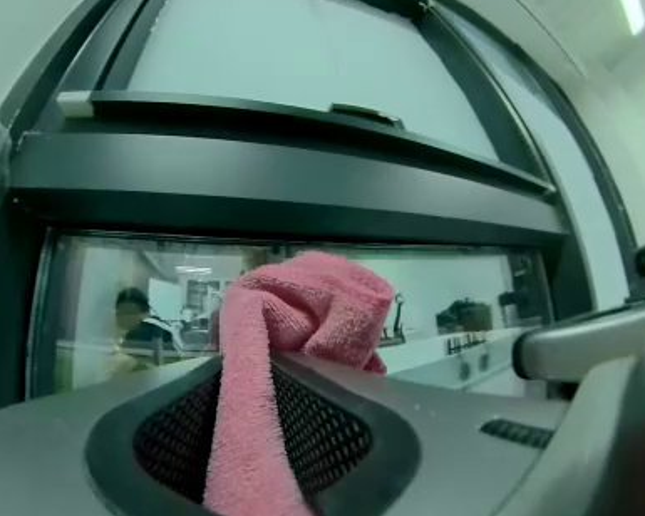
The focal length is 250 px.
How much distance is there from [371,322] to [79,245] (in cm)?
28.9

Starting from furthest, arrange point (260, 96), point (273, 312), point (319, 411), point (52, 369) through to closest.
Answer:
point (260, 96) → point (52, 369) → point (273, 312) → point (319, 411)

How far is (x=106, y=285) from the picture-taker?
202mm

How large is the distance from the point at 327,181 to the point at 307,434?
0.589 feet

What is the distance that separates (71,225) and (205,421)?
0.795 feet

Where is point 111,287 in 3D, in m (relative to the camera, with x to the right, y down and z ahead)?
(-0.217, 0.037, 0.205)

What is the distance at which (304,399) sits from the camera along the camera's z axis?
0.080 meters

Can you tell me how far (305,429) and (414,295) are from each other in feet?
1.069

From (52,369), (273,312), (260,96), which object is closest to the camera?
(273,312)

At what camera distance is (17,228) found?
11.0 cm

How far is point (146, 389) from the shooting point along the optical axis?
2.24 inches

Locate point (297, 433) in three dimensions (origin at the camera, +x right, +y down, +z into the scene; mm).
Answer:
(-5, 62, 82)

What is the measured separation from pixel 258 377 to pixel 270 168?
0.153 metres

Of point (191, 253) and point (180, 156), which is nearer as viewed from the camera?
point (180, 156)

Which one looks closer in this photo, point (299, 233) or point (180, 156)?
point (180, 156)

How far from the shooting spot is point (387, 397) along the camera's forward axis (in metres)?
0.067

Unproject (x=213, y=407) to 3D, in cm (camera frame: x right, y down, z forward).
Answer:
(-3.8, 5.9, 8.3)

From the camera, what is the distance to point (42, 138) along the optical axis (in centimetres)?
10.5

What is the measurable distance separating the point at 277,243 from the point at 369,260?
0.132 meters

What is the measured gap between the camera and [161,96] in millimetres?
154

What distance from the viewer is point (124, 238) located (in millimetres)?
214

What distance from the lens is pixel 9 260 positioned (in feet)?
0.339

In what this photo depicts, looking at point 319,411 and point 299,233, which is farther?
point 299,233
